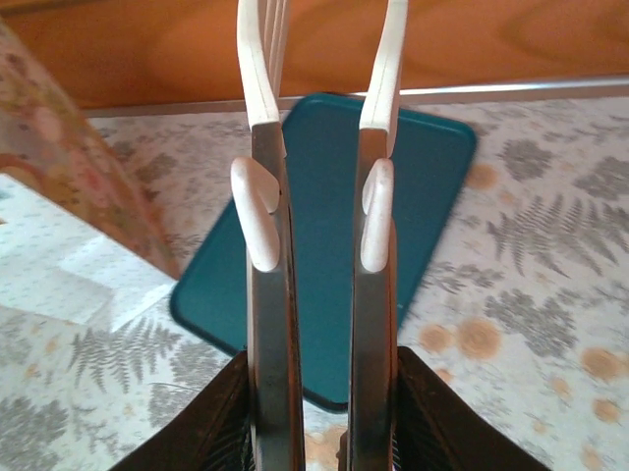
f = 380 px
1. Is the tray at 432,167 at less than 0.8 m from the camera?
Yes
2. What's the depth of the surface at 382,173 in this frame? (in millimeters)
78 mm
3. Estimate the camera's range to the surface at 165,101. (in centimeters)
69.0 cm
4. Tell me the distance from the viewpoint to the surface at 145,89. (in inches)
26.5 in
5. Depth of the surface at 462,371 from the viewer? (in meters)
0.370 m
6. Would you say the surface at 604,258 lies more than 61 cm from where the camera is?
No
